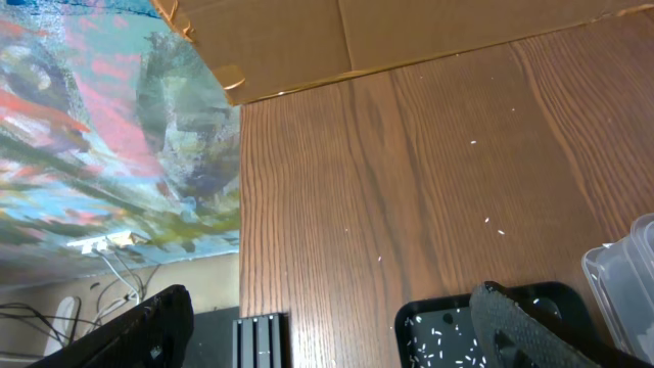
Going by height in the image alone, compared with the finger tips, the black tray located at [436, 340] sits lower.
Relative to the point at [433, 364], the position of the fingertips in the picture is higher.
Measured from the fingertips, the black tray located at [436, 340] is 0.328 meters away.
